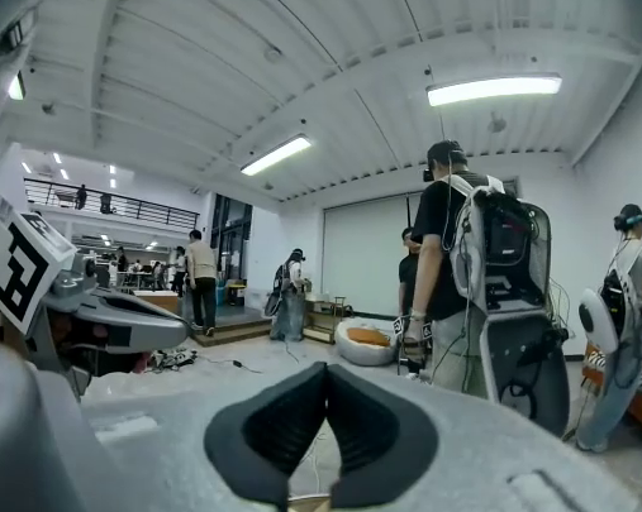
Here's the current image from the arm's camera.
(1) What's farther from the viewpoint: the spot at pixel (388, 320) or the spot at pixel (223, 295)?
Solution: the spot at pixel (223, 295)
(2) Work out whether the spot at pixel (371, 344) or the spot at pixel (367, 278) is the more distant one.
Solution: the spot at pixel (367, 278)
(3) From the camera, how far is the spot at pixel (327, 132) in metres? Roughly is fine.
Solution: 2.3 metres
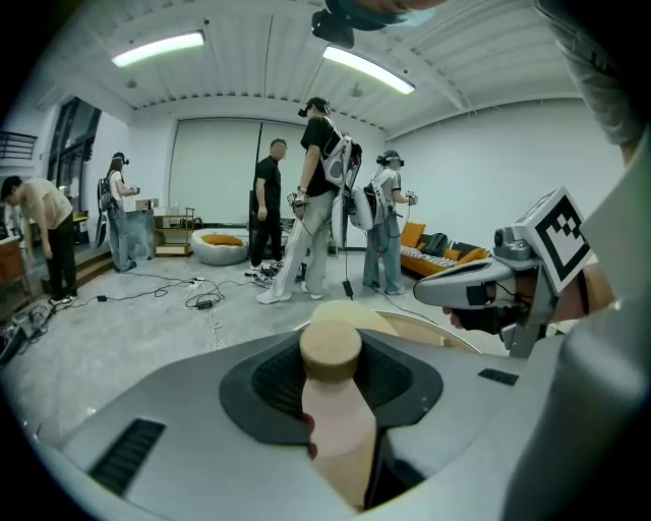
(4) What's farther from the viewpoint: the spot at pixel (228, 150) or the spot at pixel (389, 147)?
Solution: the spot at pixel (389, 147)
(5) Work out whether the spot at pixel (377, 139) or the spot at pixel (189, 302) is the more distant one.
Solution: the spot at pixel (377, 139)
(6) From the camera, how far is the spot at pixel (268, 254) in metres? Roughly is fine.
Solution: 2.4 metres
